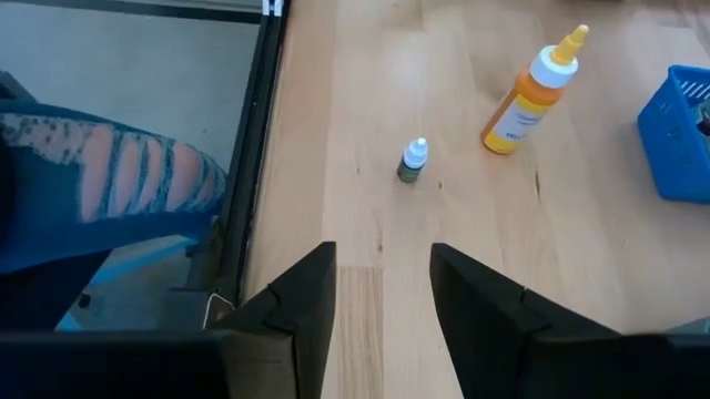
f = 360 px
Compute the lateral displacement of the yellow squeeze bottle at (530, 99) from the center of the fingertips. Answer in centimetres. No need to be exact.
12 cm to the right
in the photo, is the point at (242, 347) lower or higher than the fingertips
lower
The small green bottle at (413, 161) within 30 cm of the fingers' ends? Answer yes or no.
yes
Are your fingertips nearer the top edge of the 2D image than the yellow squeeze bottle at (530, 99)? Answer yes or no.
no
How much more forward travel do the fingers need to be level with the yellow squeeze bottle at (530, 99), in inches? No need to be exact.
roughly 7 in
